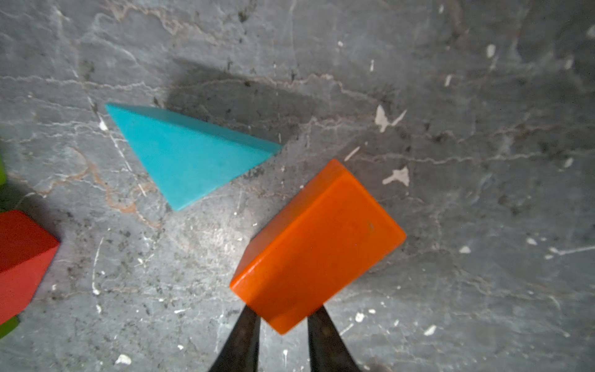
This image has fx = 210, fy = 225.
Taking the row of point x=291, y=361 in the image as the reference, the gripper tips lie above it.
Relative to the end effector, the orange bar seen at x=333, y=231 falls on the right.
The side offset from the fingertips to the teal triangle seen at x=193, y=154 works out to 0.031 meters left.
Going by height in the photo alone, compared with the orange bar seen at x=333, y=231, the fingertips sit lower.
